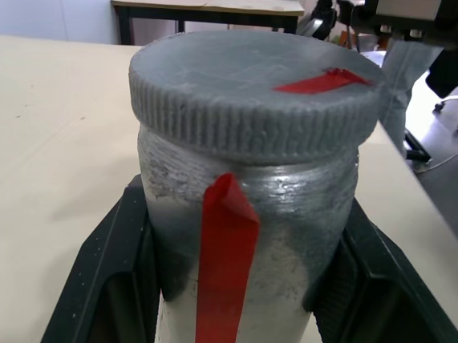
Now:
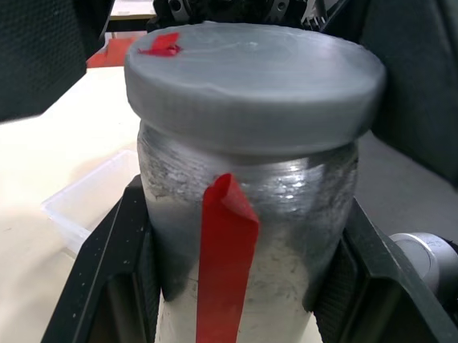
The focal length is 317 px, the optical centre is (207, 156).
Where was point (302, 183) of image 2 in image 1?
moved
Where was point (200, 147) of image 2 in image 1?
moved
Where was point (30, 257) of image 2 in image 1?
hidden
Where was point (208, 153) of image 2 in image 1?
moved
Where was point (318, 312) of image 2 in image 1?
on the gripper
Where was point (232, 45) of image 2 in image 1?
moved
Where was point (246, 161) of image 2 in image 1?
moved
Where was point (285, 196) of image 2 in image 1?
moved
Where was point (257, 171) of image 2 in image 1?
moved
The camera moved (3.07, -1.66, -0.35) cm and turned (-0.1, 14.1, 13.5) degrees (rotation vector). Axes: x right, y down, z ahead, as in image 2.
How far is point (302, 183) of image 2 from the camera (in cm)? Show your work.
In image 1: it moved, so can't triangulate
Depth by eye ≈ 5.6 cm
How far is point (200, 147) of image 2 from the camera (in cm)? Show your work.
In image 1: it moved, so can't triangulate
Depth by eye ≈ 5.4 cm
